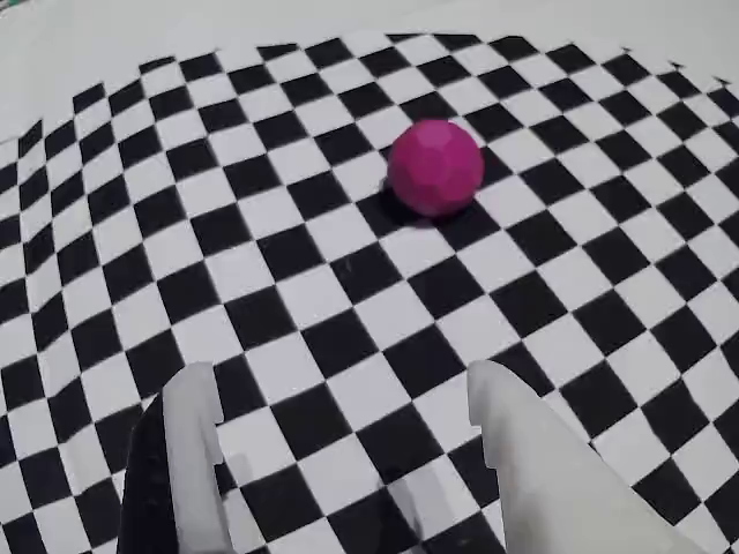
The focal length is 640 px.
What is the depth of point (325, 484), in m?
0.176
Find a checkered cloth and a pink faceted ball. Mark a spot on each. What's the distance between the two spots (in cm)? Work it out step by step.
Checkered cloth: at (201, 212), depth ≈ 22.8 cm
Pink faceted ball: at (434, 167), depth ≈ 20.8 cm
Difference across the image ≈ 8.8 cm
Depth difference = 22.8 - 20.8 = 2.0 cm
Total distance = √(difference across the image² + depth difference²) = √(8.8² + 2.0²) = 9.0 cm
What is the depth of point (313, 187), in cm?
24.0
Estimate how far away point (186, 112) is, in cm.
25.8
